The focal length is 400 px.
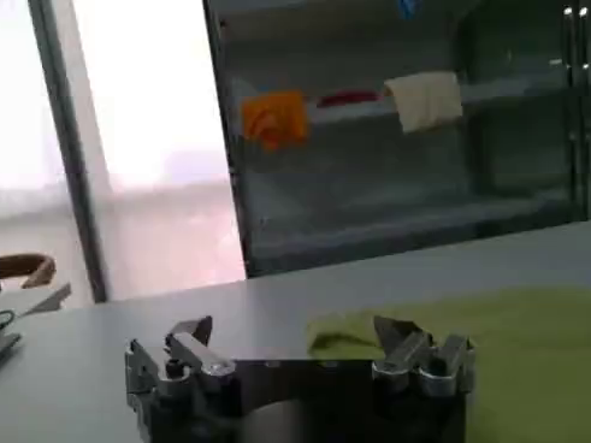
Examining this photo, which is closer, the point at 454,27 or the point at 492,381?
the point at 492,381

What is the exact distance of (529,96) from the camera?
124.9cm

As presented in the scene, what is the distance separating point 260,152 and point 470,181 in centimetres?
82.2

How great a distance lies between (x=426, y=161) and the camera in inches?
61.82

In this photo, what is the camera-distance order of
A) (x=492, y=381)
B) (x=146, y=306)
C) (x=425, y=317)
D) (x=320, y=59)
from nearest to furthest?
(x=492, y=381), (x=425, y=317), (x=146, y=306), (x=320, y=59)

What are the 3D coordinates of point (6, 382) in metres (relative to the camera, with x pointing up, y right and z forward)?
(-0.160, -0.289, 0.373)

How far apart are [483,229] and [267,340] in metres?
1.392

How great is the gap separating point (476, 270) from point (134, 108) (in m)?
1.518

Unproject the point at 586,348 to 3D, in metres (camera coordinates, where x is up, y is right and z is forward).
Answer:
(-0.095, 0.217, 0.308)

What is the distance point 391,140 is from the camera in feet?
5.051

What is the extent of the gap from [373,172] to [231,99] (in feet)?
1.983

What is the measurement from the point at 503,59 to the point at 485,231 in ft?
2.125

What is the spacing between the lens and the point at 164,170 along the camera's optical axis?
1655mm

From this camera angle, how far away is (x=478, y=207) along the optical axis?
125.7 cm

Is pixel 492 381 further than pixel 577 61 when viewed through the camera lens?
No

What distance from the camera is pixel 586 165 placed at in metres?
1.151

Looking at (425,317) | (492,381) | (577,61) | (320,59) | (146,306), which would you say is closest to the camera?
(492,381)

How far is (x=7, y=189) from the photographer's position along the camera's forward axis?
5.325 ft

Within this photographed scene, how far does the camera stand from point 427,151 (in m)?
1.565

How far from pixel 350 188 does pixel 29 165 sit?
4.449 ft

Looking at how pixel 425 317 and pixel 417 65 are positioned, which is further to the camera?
pixel 417 65

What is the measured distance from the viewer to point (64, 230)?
167.1 centimetres

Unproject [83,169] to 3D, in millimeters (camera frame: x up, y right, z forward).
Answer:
(225, -910, 1642)
